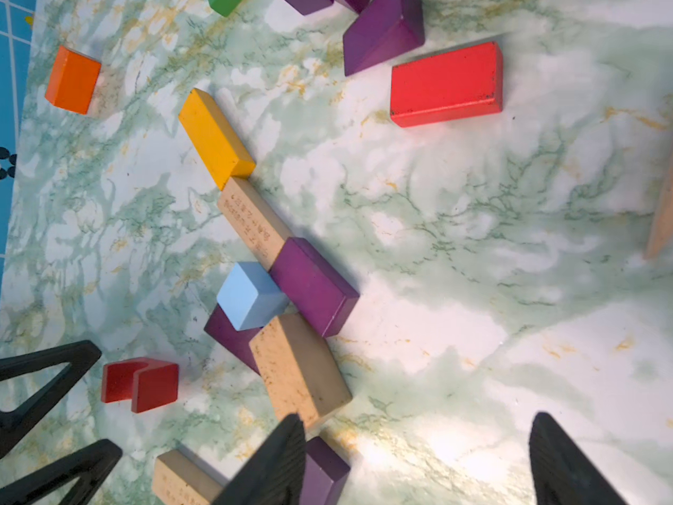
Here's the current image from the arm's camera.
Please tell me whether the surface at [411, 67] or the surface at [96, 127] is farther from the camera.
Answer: The surface at [96, 127].
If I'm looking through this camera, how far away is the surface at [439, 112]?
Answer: 17.7 cm.
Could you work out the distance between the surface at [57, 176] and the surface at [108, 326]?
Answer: 20.8 cm.
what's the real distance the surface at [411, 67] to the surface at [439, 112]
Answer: 3.0 cm.
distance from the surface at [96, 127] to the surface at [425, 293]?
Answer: 41.7 cm.
